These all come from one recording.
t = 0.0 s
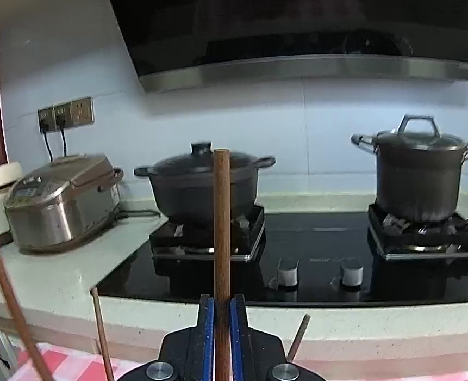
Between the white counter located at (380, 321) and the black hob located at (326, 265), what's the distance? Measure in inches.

~7.1 inches

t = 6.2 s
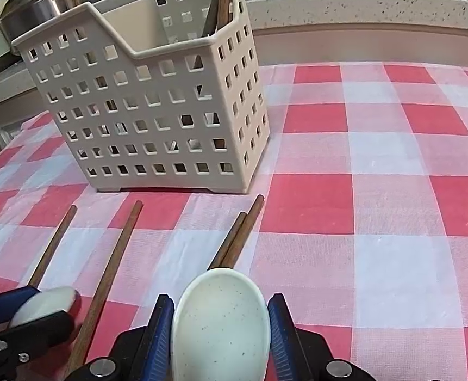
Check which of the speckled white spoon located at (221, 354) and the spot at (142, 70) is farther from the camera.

the spot at (142, 70)

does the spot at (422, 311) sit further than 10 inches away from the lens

no

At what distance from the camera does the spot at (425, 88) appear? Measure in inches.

~12.2 inches

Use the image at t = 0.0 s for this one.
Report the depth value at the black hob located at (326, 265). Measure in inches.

~22.7 inches

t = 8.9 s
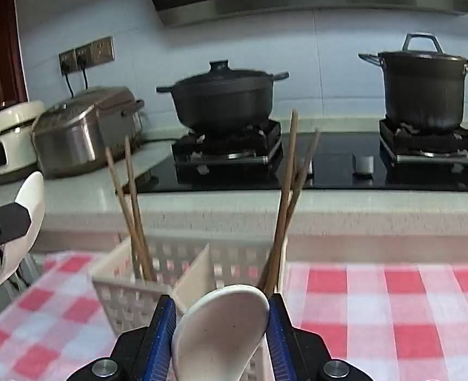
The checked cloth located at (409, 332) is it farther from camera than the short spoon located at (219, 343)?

yes

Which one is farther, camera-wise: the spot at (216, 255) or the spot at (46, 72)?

the spot at (46, 72)

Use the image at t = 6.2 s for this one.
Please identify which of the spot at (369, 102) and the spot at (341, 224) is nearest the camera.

the spot at (341, 224)

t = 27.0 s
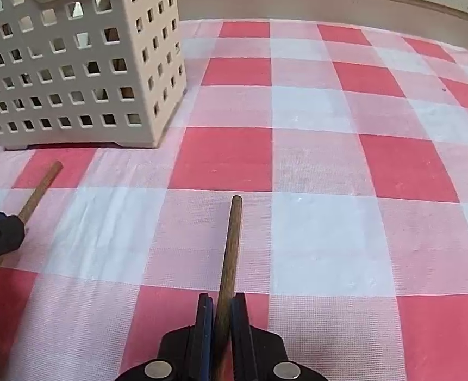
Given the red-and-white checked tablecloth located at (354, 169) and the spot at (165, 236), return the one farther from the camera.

the red-and-white checked tablecloth located at (354, 169)

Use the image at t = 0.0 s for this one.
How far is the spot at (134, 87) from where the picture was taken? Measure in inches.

~39.0 inches

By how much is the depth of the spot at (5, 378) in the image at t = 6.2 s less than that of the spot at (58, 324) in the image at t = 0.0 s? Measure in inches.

15.3 inches

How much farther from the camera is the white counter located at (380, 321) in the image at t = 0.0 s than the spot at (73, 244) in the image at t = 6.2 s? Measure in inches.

7.1 inches

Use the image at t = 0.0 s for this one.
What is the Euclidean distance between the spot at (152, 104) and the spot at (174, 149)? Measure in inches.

~6.2 inches

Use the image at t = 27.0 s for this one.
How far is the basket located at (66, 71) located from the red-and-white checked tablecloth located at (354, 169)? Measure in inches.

~6.8 inches

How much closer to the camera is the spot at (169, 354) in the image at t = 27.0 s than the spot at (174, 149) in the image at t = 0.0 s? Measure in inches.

36.6 inches

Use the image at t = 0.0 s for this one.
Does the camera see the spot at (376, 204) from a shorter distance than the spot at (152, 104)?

yes

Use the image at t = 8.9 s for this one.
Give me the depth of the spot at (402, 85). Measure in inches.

~23.4 inches

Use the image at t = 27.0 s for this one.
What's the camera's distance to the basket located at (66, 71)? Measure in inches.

~6.5 inches

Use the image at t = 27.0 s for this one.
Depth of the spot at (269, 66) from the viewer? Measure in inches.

~11.0 inches

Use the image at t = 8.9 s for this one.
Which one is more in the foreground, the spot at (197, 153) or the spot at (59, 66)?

the spot at (197, 153)

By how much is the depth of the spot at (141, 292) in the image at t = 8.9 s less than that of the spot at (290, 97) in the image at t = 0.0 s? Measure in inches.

26.4 inches

